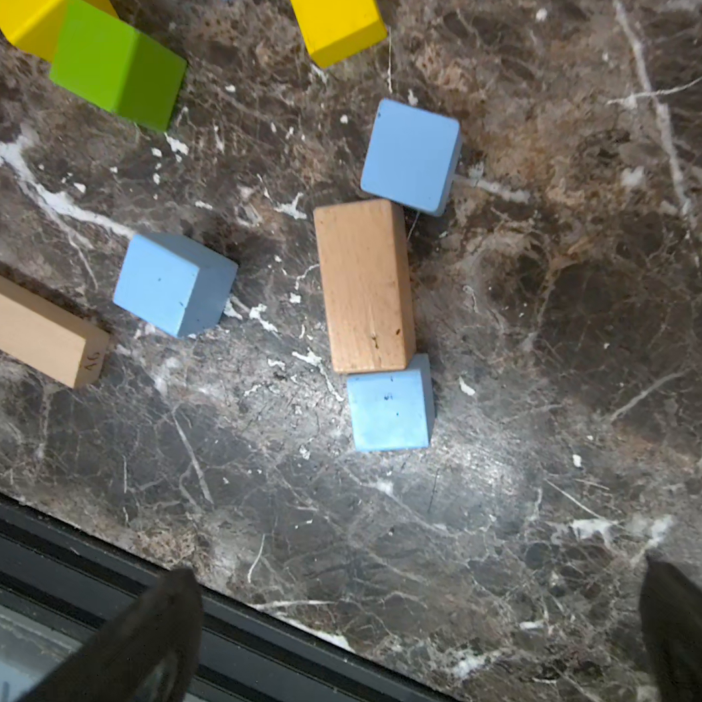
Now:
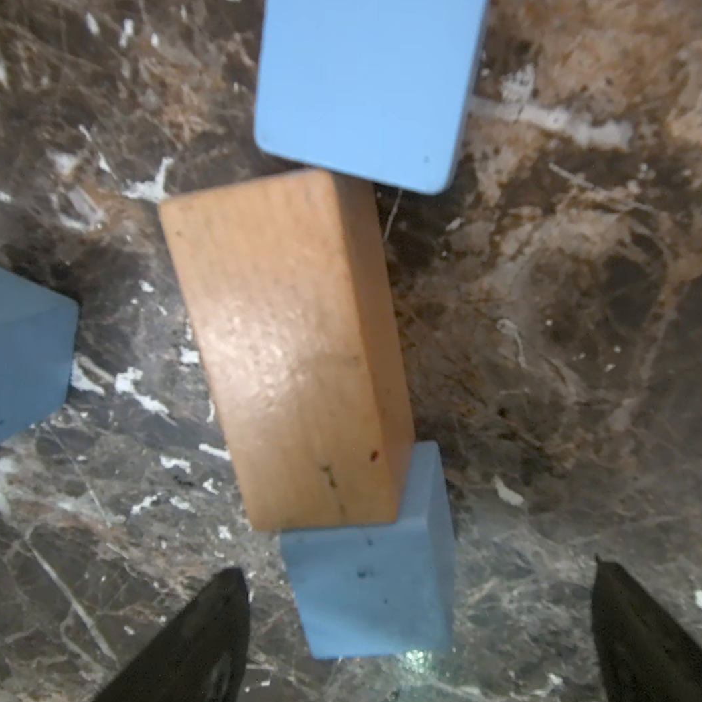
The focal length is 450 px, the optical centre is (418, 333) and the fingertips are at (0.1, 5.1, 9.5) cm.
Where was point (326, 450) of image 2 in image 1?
[375, 328]
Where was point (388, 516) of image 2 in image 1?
[402, 365]
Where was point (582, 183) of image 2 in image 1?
[506, 218]
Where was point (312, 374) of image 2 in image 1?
[372, 290]
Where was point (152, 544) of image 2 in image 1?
[252, 417]
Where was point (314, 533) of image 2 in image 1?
[364, 375]
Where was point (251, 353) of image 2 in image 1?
[345, 279]
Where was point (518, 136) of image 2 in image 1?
[476, 193]
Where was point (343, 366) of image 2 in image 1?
[387, 287]
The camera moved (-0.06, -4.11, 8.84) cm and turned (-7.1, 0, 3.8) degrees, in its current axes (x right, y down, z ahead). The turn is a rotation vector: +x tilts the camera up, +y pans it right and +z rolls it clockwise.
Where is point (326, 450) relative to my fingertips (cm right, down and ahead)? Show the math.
Same point in image 1: (375, 328)
Lens distortion: small
Corrected for the turn = (375, 328) rotated by (7.1, 0, -3.8) degrees = (373, 275)
Disparity in y = 275 − 450 = -175 px
Pixels from centre = 275 − 333 = -58 px
Depth = (focal length × move down − pixels from centre × move ahead) ÷ disparity = (450 × (-4.11) − (-58) × 8.84) ÷ (-175) = (-1849.5 − (-512.72)) ÷ (-175) = -1336.78 ÷ (-175) = 7.6 cm
Right of the camera = (x − centre x) × depth ÷ focal length = (326 − 418) × 7.6 ÷ 450 = -1.6 cm
Down from the camera = (y − centre y) × depth ÷ focal length = (450 − 333) × 7.6 ÷ 450 = 2.0 cm
Offset = (right, down, depth) − fingertips = (-1.6, 2.0, 7.6) − (0.1, 5.1, 9.5) = (-1.7, -3.1, -1.9) cm
Would the fingertips close on that exact spot? no
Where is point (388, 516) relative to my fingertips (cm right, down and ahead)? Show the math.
Same point in image 1: (402, 365)
Lens distortion: small
Corrected for the turn = (402, 365) rotated by (7.1, 0, -3.8) degrees = (402, 310)
Disparity in y = 310 − 516 = -206 px
Pixels from centre = 310 − 333 = -23 px
Depth = (focal length × move down − pixels from centre × move ahead) ÷ disparity = (450 × (-4.11) − (-23) × 8.84) ÷ (-206) = (-1849.5 − (-203.32)) ÷ (-206) = -1646.18 ÷ (-206) = 8.0 cm
Right of the camera ≈ -0.5 cm
Down from the camera ≈ 3.0 cm
Offset = (right, down, depth) − fingertips = (-0.5, 3.0, 8.0) − (0.1, 5.1, 9.5) = (-0.6, -2.1, -1.5) cm
Would the fingertips close on that exact spot? no
